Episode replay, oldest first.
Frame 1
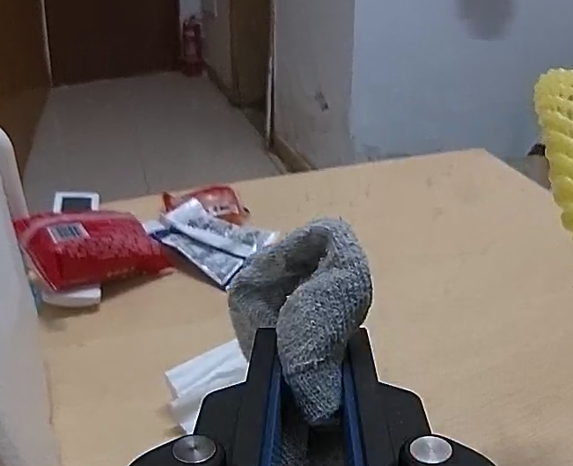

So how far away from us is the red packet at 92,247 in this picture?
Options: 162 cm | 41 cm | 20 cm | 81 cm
41 cm
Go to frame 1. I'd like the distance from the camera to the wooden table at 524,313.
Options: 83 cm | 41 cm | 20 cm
41 cm
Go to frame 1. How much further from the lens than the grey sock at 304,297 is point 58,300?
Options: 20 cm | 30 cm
30 cm
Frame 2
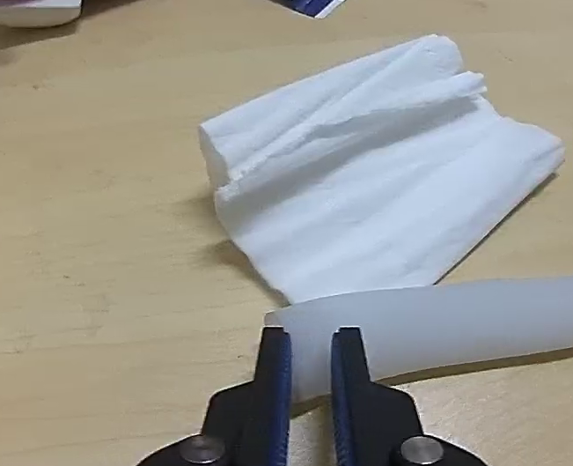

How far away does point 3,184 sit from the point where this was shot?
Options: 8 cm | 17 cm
17 cm
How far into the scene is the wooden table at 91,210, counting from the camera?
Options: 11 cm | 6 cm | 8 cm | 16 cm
16 cm
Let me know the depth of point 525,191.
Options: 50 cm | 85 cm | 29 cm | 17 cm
17 cm
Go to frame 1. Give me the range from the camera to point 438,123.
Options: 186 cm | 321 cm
186 cm
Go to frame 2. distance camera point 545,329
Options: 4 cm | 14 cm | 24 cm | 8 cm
14 cm
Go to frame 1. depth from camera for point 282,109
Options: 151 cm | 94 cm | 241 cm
241 cm
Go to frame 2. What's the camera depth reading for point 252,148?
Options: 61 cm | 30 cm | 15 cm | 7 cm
15 cm
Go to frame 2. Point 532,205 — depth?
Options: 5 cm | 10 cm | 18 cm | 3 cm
18 cm
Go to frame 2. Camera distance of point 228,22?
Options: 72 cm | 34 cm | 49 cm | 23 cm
23 cm
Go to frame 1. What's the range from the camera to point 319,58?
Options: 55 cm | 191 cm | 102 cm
191 cm
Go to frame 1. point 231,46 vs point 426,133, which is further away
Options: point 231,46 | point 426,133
point 231,46
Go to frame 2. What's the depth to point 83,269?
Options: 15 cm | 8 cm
15 cm
